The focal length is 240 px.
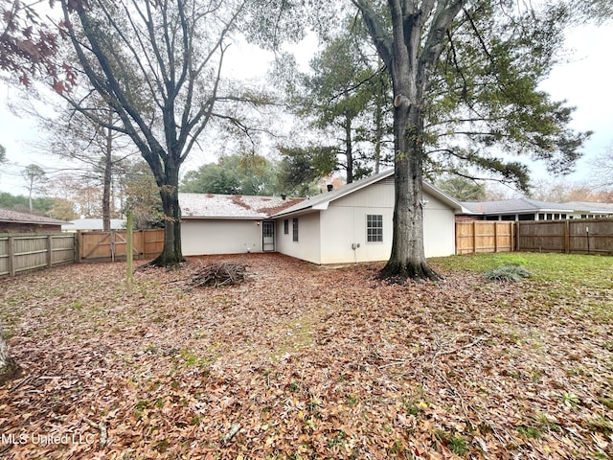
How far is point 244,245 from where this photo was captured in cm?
1602

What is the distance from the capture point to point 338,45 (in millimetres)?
10234

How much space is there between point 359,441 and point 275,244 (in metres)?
15.0

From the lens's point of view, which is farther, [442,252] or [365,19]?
[442,252]

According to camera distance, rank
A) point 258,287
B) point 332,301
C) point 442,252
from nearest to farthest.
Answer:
point 332,301, point 258,287, point 442,252

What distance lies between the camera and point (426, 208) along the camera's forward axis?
1168cm

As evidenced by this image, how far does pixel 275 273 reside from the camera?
8.86m

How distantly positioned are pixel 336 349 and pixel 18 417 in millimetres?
3361

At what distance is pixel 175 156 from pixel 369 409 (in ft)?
38.0

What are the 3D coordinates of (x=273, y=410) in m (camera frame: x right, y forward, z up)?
(-0.33, 2.38, -1.80)

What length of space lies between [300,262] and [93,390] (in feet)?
29.7

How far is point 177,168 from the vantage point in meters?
10.7

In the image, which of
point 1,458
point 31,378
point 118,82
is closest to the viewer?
point 1,458

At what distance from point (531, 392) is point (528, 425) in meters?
0.54

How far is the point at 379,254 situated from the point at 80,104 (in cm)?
1443

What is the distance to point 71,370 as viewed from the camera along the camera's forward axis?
9.82 feet

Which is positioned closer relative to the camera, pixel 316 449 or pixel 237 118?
pixel 316 449

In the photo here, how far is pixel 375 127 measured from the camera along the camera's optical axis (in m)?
12.7

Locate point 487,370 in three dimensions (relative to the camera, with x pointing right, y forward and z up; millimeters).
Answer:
(2175, 2871, -1691)

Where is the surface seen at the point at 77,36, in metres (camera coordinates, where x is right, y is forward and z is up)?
(-8.17, 8.48, 6.87)

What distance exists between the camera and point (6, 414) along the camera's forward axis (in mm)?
2229

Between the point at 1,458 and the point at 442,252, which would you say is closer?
the point at 1,458

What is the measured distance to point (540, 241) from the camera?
13234 millimetres
